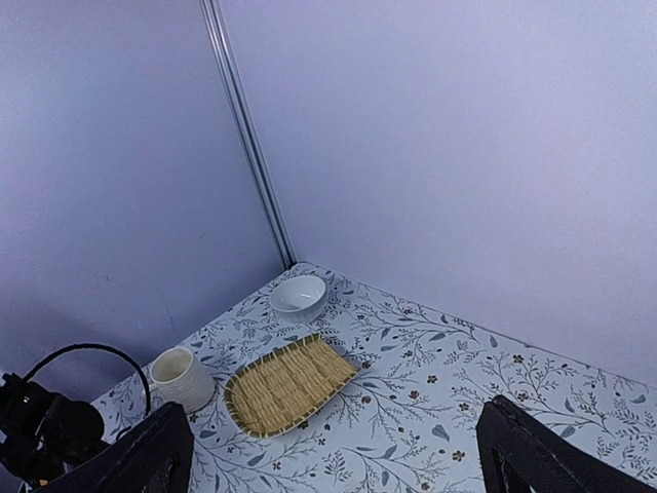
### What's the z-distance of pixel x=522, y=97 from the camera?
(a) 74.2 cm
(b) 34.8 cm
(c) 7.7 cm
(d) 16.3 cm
b

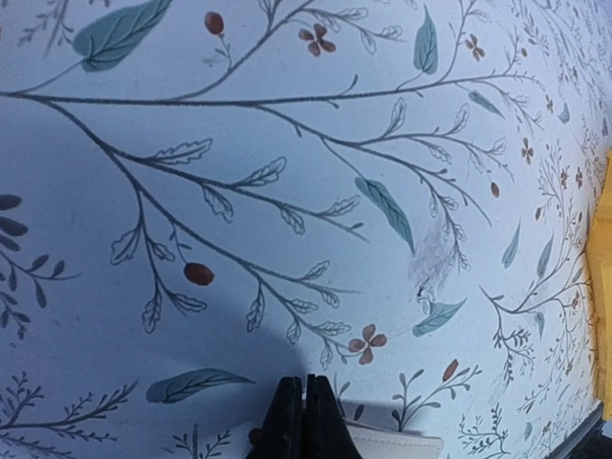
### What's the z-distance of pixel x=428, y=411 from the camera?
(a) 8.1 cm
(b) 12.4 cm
b

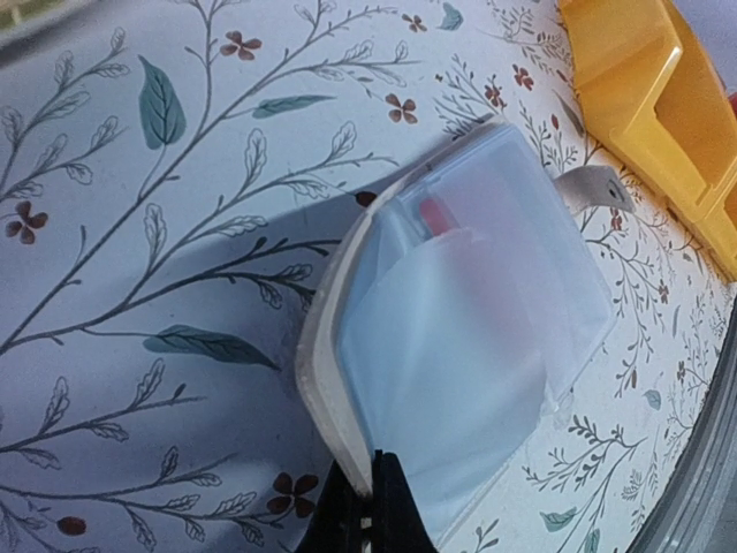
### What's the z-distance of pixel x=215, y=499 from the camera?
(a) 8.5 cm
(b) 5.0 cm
a

